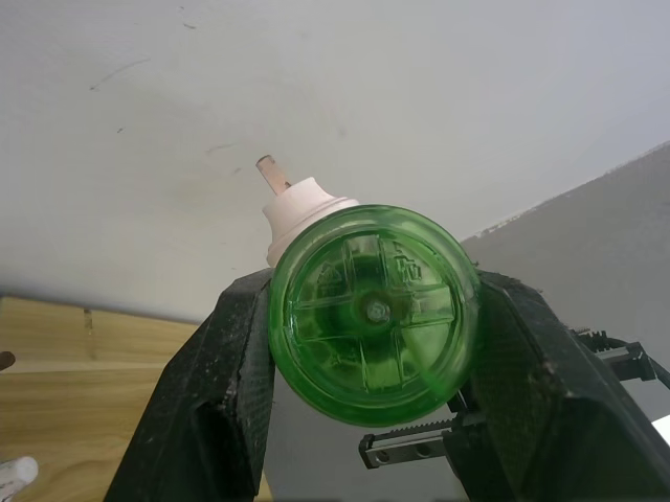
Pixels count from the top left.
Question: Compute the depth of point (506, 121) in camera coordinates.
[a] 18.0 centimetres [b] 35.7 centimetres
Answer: [b]

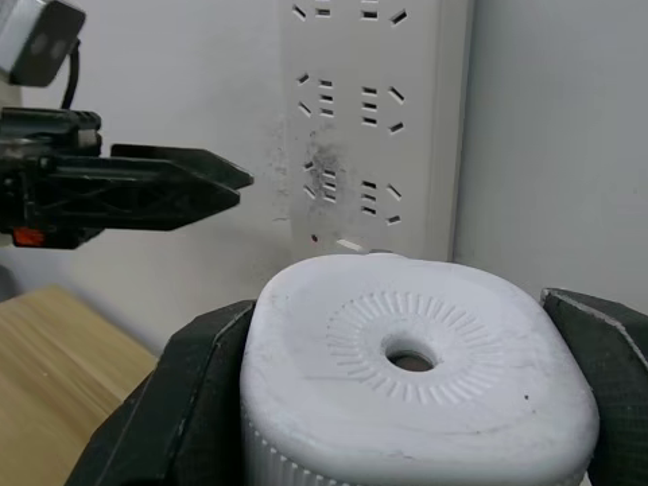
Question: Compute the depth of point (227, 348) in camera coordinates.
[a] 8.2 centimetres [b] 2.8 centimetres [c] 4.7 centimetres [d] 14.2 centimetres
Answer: [a]

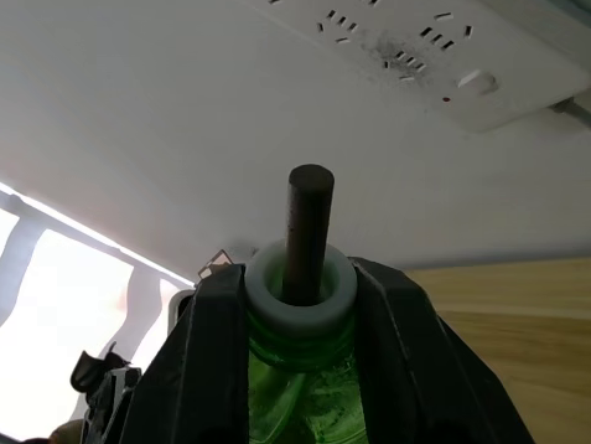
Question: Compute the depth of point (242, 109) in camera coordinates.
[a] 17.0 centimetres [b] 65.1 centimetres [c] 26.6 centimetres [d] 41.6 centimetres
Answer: [d]

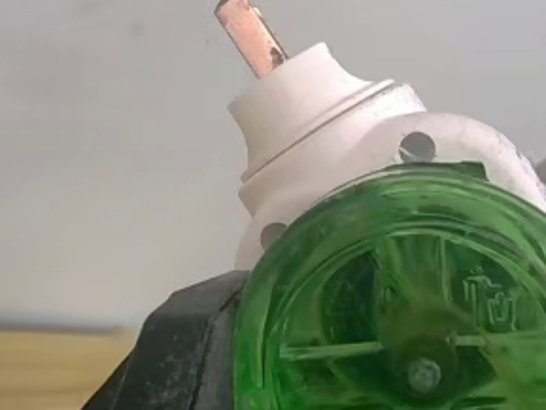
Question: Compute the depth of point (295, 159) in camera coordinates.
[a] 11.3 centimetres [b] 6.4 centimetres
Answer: [a]

